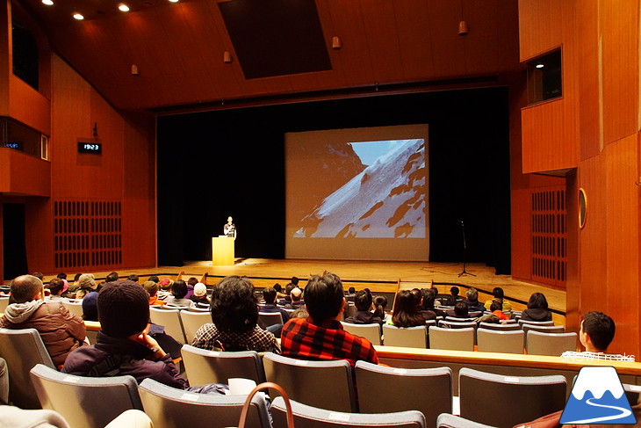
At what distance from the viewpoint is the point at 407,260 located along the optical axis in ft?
39.0

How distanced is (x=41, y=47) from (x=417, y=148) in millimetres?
9470

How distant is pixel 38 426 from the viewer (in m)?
0.76

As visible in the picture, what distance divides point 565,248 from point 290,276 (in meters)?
5.26

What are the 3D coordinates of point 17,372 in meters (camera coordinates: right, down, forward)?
(-1.59, 0.83, 2.30)

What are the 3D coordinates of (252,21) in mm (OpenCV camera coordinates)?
(-1377, -3892, 8883)

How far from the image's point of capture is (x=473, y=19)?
796 cm

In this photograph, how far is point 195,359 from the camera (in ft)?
6.42

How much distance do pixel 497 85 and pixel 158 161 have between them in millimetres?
8684

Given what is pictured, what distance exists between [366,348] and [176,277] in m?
9.40

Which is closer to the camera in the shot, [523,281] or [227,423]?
[227,423]

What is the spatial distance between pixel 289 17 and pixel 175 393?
28.1ft

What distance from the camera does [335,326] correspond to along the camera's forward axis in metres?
1.97

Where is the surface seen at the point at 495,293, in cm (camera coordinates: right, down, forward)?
(236, 108, 591)

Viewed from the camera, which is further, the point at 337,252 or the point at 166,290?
the point at 337,252

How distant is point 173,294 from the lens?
4.98 m

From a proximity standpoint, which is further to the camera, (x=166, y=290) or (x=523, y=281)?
(x=523, y=281)

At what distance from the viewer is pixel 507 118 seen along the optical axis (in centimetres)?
952

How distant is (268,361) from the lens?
1763 millimetres

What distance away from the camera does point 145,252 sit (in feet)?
38.2

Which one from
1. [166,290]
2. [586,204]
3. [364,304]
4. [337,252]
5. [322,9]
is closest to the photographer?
[364,304]

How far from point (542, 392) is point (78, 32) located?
11.3 meters

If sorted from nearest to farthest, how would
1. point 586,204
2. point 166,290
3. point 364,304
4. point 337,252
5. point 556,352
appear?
point 556,352 < point 364,304 < point 586,204 < point 166,290 < point 337,252
